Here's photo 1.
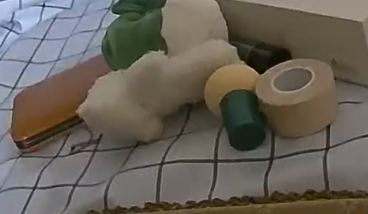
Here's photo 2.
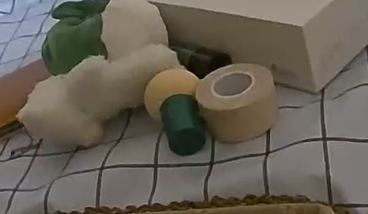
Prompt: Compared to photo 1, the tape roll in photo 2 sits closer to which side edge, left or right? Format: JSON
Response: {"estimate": "left"}

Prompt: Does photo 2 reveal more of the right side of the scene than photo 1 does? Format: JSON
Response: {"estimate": "yes"}

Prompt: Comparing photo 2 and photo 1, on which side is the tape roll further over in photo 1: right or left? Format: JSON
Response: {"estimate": "right"}

